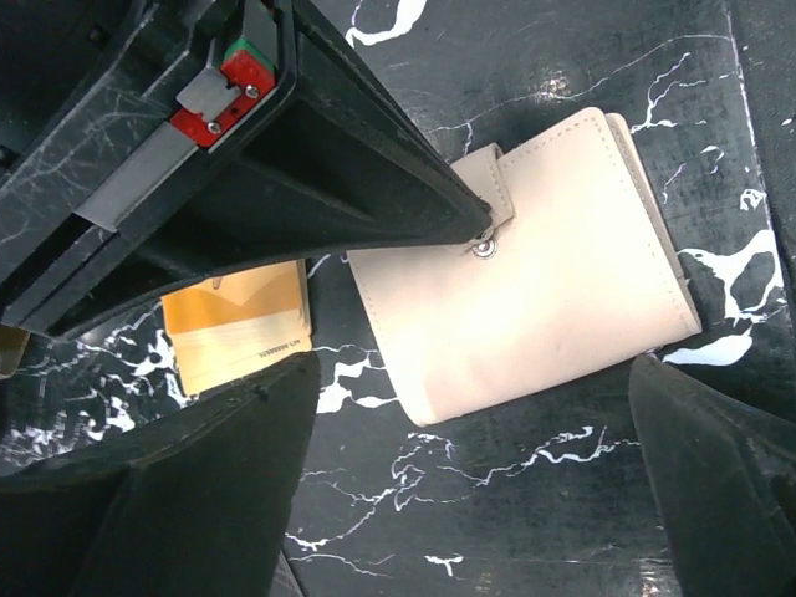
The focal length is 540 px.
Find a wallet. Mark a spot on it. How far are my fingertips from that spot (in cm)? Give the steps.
Where the fingertips would meet: at (471, 367), depth ≈ 14.9 cm
Wallet: at (510, 311), depth ≈ 17.7 cm
Ahead = object depth − fingertip depth = 17.7 − 14.9 = 2.8 cm
Right of the fingertips ≈ 1.2 cm
Down from the fingertips ≈ -1.5 cm
Distance = √(ahead² + right² + down²) = √(2.8² + 1.2² + (-1.5)²) = 3.4 cm
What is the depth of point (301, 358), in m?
0.141
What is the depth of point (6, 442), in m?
0.332
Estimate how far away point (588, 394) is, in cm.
18.4
